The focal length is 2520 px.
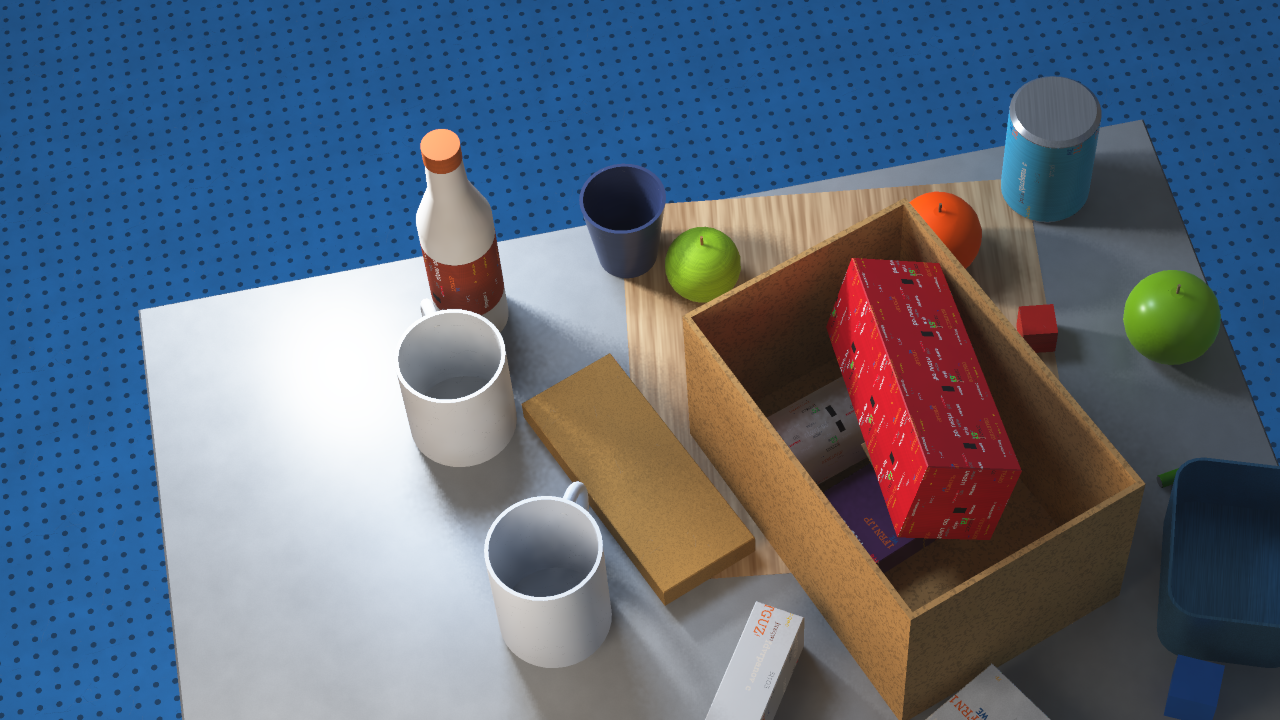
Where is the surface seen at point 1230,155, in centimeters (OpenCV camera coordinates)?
(71.9, -24.9, 307.3)

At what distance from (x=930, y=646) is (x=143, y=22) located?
1.827 m

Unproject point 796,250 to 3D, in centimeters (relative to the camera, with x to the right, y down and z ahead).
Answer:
(13.1, -9.2, 211.6)

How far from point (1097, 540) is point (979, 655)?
0.126 m

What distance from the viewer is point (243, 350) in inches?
82.26

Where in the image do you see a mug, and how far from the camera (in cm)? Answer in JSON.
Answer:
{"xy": [456, 370], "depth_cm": 205.2}

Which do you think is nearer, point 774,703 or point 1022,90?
point 774,703

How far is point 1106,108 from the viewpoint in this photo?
312.2 centimetres

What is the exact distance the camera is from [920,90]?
315.2 cm

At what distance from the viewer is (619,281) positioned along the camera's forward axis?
210.8 centimetres

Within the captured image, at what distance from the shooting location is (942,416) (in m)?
1.783

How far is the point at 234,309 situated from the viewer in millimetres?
2112

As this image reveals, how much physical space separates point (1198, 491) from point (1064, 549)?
20.7 centimetres

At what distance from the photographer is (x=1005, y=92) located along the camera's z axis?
3143mm

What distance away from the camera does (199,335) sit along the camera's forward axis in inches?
82.67

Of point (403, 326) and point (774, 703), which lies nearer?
point (774, 703)

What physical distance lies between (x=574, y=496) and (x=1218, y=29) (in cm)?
159.5
